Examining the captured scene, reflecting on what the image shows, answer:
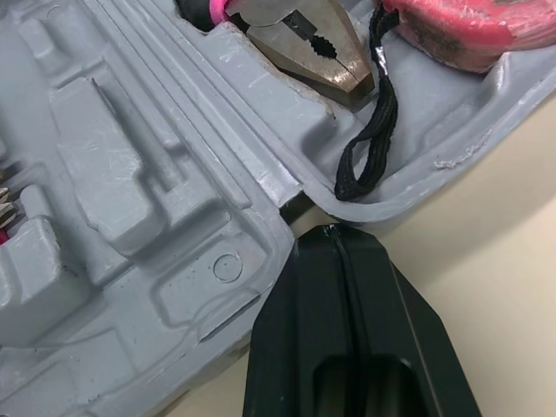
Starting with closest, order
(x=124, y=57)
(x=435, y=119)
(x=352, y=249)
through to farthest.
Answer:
(x=352, y=249) → (x=435, y=119) → (x=124, y=57)

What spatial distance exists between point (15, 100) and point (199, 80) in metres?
0.08

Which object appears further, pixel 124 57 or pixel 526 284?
pixel 124 57

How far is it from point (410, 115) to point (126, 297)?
0.305 feet

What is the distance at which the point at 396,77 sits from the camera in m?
0.11

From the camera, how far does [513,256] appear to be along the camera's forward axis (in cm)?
9.0

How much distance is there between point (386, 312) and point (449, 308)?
0.04 metres

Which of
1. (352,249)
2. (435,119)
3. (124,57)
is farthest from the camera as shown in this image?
(124,57)

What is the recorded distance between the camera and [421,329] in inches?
2.51

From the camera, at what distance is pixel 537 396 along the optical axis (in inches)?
3.13

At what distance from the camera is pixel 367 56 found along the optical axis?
11.1 cm

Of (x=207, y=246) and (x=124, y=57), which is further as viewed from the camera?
(x=124, y=57)

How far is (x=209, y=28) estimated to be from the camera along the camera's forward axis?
13.2 centimetres

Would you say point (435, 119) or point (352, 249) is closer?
point (352, 249)

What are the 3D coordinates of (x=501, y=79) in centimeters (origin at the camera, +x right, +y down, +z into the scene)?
(5.4, -3.1, 8.9)

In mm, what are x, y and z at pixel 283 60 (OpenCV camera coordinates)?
(2, -44, 115)

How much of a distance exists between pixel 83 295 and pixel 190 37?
0.282ft

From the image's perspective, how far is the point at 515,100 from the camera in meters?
0.09

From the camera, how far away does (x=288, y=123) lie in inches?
4.07

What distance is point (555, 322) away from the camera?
8.3 cm

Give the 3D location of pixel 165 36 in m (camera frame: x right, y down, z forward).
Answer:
(-0.038, -0.058, 0.130)

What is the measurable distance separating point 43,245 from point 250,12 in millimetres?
94

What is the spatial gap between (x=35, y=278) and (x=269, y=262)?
0.214 ft
